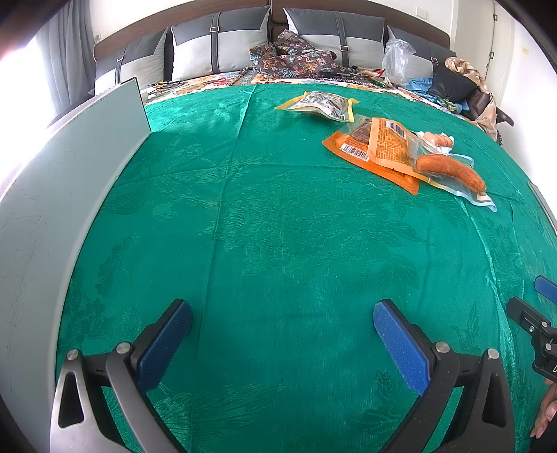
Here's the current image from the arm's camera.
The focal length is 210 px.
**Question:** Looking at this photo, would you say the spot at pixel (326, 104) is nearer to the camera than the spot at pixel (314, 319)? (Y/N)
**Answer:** N.

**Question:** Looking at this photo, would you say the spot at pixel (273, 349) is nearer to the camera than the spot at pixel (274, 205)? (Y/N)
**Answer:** Y.

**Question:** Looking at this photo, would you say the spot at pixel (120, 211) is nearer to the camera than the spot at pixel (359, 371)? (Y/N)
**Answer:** N.

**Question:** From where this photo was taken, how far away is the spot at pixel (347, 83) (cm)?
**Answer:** 68.7

